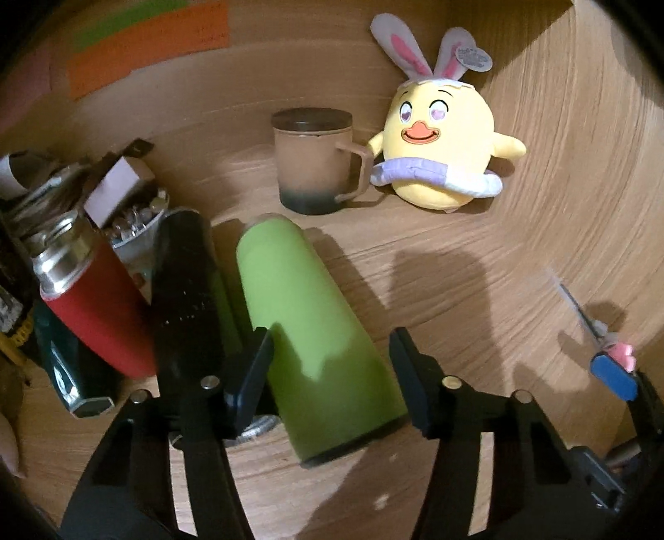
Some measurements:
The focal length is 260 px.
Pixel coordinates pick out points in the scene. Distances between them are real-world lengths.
> Kindly provide the distance between the spot at pixel (162, 411) and the spot at pixel (208, 148). A rough figure will do. Use a full sentence.
In the real scene, the spot at pixel (162, 411) and the spot at pixel (208, 148) are separated by 30 cm, point to point.
> Is the spot at pixel (379, 136) more remote from the camera than the spot at pixel (481, 189)?
Yes
> What distance is the spot at pixel (162, 411) from the camera at? A rough figure will do. Use a full sentence.
The spot at pixel (162, 411) lies at roughly 6 cm from the camera.
> Farther one, the spot at pixel (187, 362) or the spot at pixel (429, 207)? Use a full sentence.
Of the spot at pixel (187, 362) and the spot at pixel (429, 207), the camera is farther from the spot at pixel (429, 207).
> Looking at this photo, what's the depth of the spot at pixel (208, 148)? A rough figure will do. Use a full sentence.
In this image, the depth of the spot at pixel (208, 148) is roughly 26 cm.
> If I'm looking through this camera, how far away is the spot at pixel (171, 162)? A rough figure will do. Use a full sentence.
Measured from the camera, the spot at pixel (171, 162) is 25 cm away.
